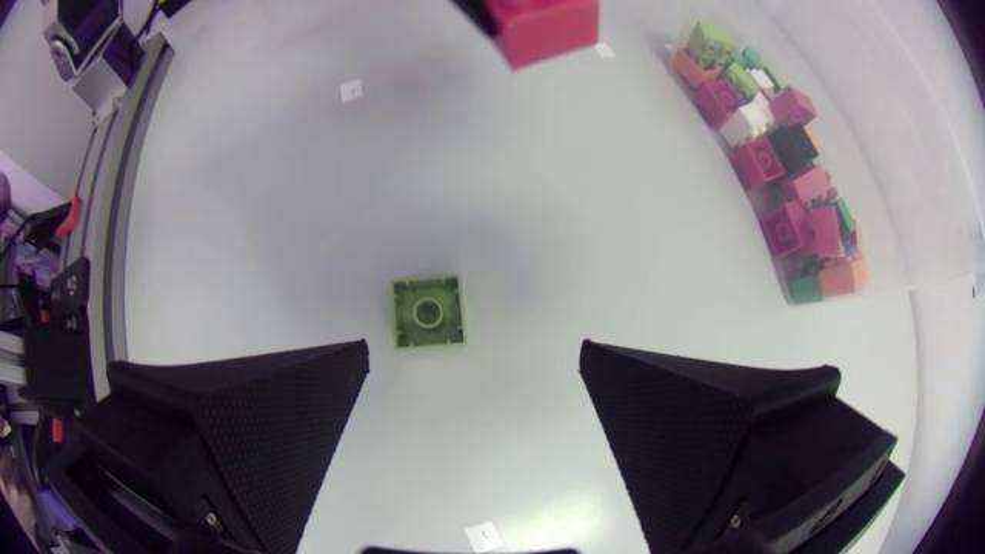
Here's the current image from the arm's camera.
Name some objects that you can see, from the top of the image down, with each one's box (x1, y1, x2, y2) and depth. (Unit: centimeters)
1. pink toy block: [485, 0, 599, 69], 8.3 cm
2. green toy block: [686, 22, 736, 66], 17.5 cm
3. pink toy block: [671, 48, 722, 88], 20.7 cm
4. green toy block: [722, 63, 759, 102], 16.4 cm
5. pink toy block: [696, 80, 742, 129], 19.6 cm
6. white toy block: [719, 100, 774, 149], 17.3 cm
7. pink toy block: [733, 137, 785, 189], 18.2 cm
8. green toy block: [391, 275, 465, 348], 15.9 cm

